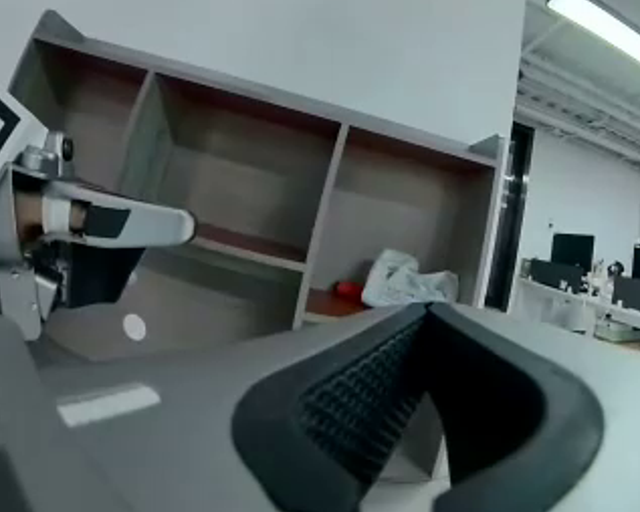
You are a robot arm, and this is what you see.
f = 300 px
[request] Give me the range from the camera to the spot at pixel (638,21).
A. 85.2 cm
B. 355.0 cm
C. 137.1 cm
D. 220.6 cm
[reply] A
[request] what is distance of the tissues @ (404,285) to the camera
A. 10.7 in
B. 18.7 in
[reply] B
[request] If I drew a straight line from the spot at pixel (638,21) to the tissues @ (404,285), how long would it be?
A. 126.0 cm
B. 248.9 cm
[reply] B
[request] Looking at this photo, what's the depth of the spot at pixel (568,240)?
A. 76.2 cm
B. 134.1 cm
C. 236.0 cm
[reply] C
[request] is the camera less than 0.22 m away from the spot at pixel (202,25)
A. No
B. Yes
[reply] A
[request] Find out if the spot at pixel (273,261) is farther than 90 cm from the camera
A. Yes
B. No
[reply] B
